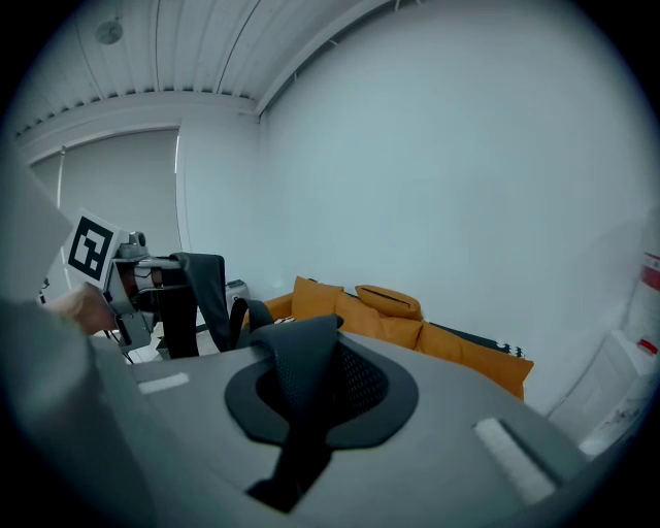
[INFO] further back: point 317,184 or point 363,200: point 317,184
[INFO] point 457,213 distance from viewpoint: 21.2 in
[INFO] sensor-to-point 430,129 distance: 20.1 in
